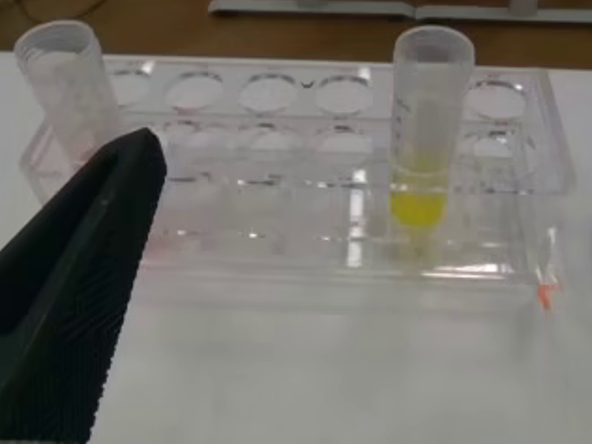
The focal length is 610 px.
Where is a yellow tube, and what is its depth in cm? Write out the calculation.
Pixel: (428, 126)
Endpoints: (392, 129), (458, 132)
Size in the image = sqrt((458 - 392)^2 + (132 - 129)^2) = 66 px
Real size ≈ 2.6 cm
Distance from the camera = focal length * real size / size in the image = 610 * 2.6 / 66 = 24.0 cm
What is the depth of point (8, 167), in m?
0.363
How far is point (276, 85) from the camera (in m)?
0.300
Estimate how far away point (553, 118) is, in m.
0.274
